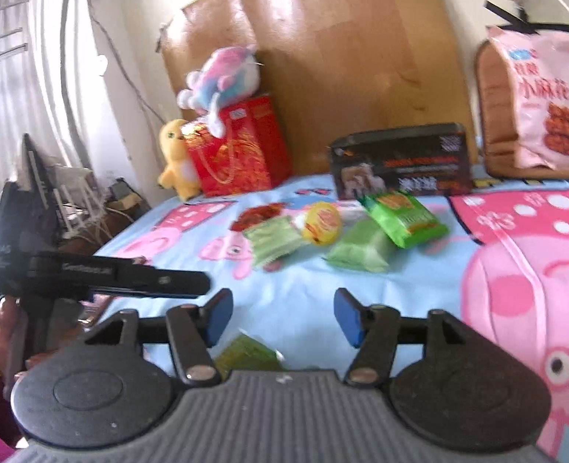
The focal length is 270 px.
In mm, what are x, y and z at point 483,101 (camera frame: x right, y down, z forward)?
(350, -226, 348)

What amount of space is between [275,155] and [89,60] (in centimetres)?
76.1

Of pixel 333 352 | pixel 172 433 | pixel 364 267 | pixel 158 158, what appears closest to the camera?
pixel 172 433

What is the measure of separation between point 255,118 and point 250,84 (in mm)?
74

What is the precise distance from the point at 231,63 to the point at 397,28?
0.321 meters

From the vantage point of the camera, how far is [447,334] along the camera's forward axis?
0.236 ft

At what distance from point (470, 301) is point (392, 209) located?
11.3 cm

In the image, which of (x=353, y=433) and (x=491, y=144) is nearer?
(x=353, y=433)

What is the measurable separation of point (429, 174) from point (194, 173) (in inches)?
21.35

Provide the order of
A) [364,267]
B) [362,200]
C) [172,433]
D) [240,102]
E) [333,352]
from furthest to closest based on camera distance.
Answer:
[240,102] → [362,200] → [364,267] → [333,352] → [172,433]

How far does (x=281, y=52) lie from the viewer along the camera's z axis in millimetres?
496

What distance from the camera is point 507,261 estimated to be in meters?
0.170

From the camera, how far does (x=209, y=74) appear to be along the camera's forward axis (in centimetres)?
46.3

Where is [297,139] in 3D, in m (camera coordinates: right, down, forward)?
(0.030, -0.205, 0.591)

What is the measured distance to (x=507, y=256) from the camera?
174 millimetres

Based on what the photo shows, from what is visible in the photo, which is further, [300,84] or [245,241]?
[300,84]

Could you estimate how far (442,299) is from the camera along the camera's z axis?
6.69 inches

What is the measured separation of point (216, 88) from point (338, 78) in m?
0.238

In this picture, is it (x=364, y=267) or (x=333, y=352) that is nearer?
(x=333, y=352)

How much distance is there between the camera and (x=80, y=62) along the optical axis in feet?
2.091

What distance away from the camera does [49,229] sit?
61.0cm

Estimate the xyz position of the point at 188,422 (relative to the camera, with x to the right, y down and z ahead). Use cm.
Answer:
(-1.8, 3.6, 4.1)

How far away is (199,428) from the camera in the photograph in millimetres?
40
